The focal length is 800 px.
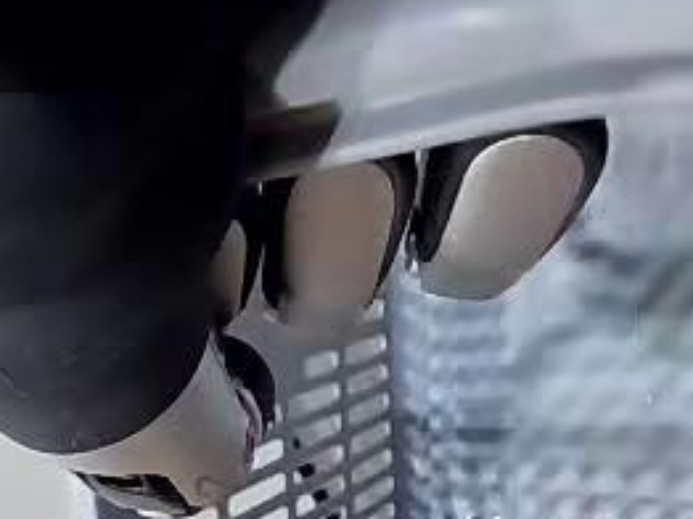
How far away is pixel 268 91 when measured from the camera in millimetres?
75

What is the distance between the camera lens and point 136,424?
7.7 centimetres

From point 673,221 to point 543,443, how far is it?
0.318 feet

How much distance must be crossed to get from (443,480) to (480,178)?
0.298 m

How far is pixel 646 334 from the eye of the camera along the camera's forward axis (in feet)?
1.081

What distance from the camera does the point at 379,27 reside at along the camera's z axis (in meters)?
0.072

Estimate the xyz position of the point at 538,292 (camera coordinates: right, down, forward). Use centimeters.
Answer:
(7.4, 1.5, 34.3)

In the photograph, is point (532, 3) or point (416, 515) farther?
point (416, 515)

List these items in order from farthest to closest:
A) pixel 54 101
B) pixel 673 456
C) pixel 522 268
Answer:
1. pixel 673 456
2. pixel 522 268
3. pixel 54 101

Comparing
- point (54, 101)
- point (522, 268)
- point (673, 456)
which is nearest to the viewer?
point (54, 101)

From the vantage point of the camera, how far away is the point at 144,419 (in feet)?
0.252

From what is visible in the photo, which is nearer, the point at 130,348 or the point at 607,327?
the point at 130,348

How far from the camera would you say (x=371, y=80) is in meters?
0.074

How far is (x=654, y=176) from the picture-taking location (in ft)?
1.063

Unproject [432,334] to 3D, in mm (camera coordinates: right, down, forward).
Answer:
(37, 34, 368)

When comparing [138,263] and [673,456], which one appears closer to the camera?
[138,263]

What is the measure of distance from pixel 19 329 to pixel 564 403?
1.010 ft

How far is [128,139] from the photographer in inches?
2.28

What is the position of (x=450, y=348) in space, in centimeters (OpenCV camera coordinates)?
(4.4, 3.9, 36.4)

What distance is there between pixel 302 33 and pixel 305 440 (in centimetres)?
27.8

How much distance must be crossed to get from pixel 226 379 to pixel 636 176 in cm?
26.9

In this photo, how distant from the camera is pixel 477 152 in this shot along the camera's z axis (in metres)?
0.091

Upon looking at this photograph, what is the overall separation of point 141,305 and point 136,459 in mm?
23
